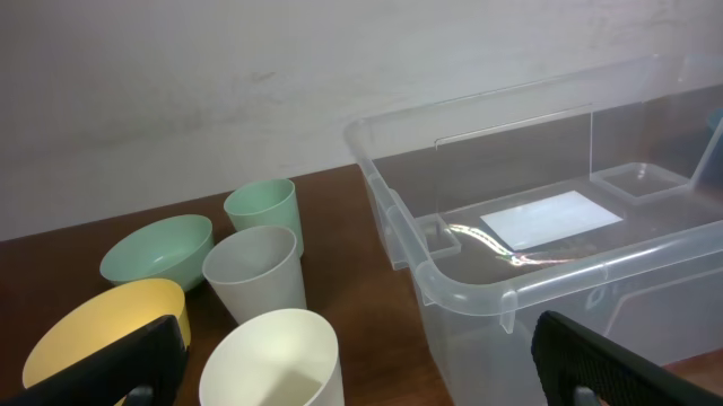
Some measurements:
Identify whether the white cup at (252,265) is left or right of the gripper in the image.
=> Left.
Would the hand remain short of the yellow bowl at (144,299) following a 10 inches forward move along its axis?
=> No.
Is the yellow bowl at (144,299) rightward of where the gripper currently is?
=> No.
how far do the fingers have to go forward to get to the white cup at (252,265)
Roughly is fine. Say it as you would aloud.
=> Eight inches.
